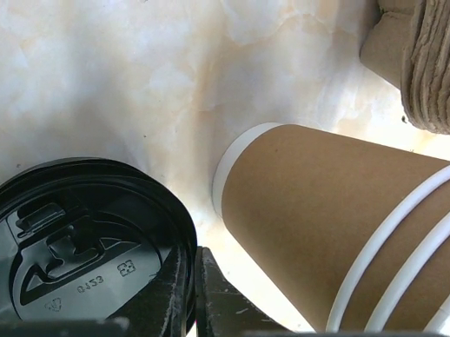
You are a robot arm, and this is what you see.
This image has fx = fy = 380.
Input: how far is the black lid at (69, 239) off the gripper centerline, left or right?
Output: Left by 4.4cm
